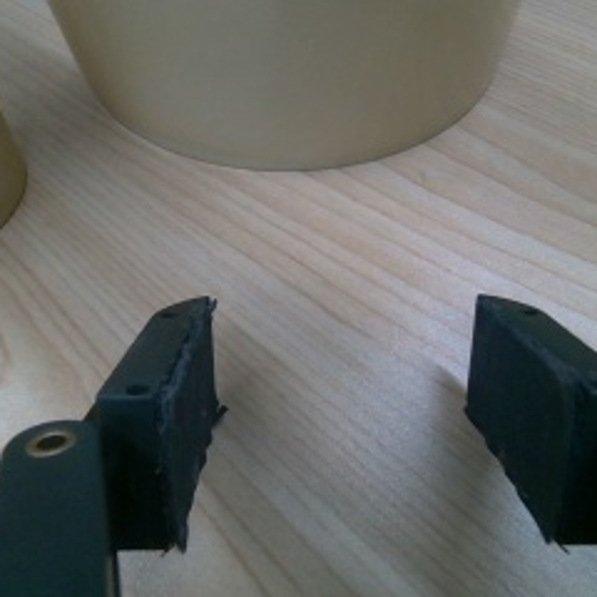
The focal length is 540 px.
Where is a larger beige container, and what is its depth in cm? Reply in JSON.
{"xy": [259, 83], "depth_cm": 12.1}
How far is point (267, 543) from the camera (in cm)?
9.5
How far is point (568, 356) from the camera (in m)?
0.070
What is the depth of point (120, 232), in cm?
13.2
